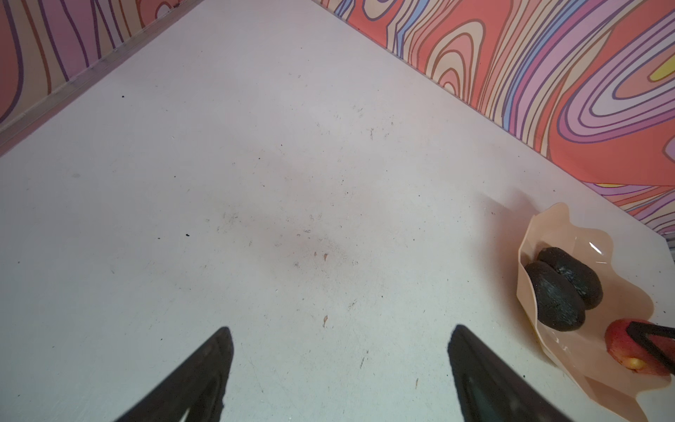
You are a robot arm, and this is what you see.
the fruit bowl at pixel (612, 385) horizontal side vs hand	right
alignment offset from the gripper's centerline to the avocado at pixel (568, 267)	right 33.0 cm, down 13.4 cm
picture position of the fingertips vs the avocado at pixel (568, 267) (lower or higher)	lower
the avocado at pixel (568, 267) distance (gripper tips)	40.8 cm
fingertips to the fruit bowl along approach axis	10.7 cm
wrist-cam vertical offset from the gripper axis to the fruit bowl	down 23.7 cm
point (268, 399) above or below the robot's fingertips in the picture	below
